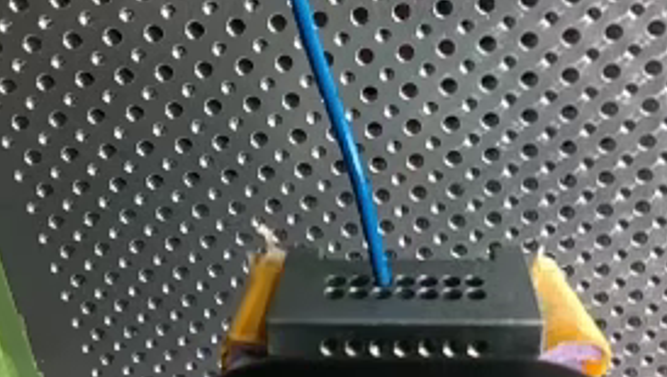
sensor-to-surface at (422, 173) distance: 0.388 m
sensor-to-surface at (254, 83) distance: 0.371 m
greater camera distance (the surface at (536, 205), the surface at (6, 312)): The surface at (6, 312)
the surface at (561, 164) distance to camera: 0.379 m
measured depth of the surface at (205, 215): 0.414 m
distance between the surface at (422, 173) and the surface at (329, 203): 0.054 m
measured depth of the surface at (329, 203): 0.402 m
